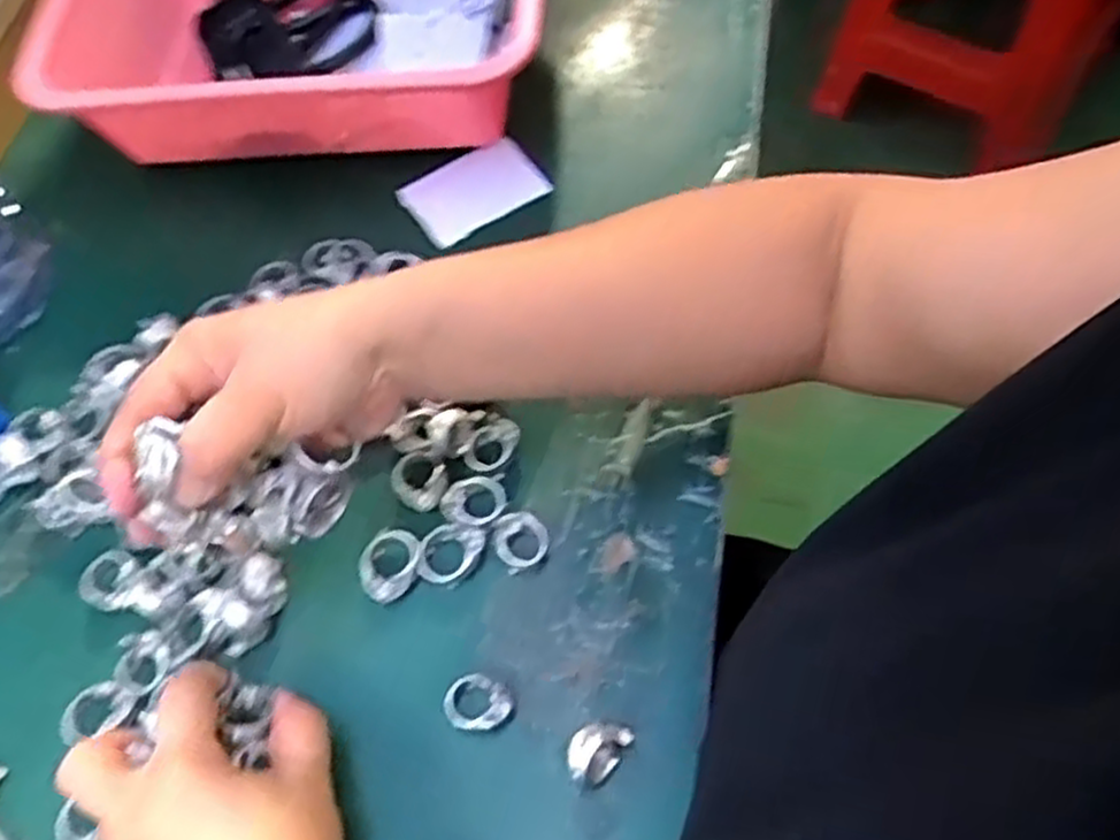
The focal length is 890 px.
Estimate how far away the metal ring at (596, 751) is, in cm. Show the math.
Edge pixels: (615, 723), (575, 782)
Actual span ≈ 3.0 cm
Span in pixels = sqrt((615 - 575)^2 + (782 - 723)^2) = 71 px
Depth = focal length * actual span / span in pixels = 890 * 3.0 / 71 = 37.6 cm
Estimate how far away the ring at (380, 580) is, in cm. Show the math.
Edge pixels: (387, 529), (387, 604)
Actual span ≈ 3.6 cm
Span in pixels = 604 - 529 = 75 px
Depth = focal length * actual span / span in pixels = 890 * 3.6 / 75 = 42.7 cm
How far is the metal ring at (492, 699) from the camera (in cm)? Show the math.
Edge pixels: (442, 702), (514, 702)
Actual span ≈ 3.1 cm
Span in pixels = 514 - 442 = 72 px
Depth = focal length * actual span / span in pixels = 890 * 3.1 / 72 = 38.3 cm
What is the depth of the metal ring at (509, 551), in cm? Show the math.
Edge pixels: (520, 511), (520, 572)
Actual span ≈ 2.9 cm
Span in pixels = 572 - 511 = 61 px
Depth = focal length * actual span / span in pixels = 890 * 2.9 / 61 = 42.3 cm
